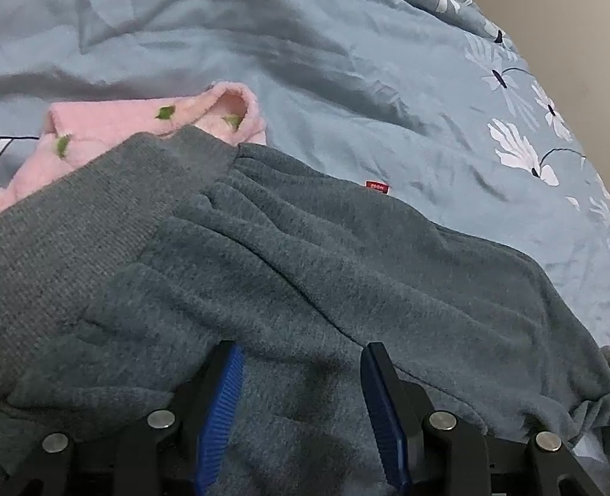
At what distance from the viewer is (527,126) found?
1.956ft

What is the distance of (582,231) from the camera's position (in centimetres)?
36.4

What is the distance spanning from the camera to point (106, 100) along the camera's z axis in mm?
212

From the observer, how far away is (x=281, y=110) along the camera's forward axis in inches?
12.02

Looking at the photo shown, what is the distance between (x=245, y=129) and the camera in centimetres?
26.0

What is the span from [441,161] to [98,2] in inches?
13.43

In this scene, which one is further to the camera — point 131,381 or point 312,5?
point 312,5

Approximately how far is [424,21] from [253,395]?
683mm

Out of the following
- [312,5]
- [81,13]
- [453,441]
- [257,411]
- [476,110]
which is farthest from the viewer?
[476,110]

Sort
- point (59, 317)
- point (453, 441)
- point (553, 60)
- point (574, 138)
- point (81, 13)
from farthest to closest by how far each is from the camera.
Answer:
point (553, 60) > point (574, 138) > point (81, 13) > point (59, 317) > point (453, 441)

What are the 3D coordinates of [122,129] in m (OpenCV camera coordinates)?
(-0.117, -0.077, 0.203)

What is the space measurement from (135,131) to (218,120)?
67 millimetres

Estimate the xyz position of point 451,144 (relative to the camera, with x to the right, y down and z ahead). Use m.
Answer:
(0.183, -0.129, 0.413)

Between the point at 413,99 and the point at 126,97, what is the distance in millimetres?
328

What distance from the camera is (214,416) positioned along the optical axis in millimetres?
80

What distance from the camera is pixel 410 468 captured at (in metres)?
0.065

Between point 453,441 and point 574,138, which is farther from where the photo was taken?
point 574,138

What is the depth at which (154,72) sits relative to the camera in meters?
0.224

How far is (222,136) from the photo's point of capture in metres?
0.253

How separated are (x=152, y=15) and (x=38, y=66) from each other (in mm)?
89

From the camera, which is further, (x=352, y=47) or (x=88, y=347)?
(x=352, y=47)

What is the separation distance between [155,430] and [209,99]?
0.779ft

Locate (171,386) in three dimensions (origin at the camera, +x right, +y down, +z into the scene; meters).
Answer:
(-0.041, 0.043, 0.102)
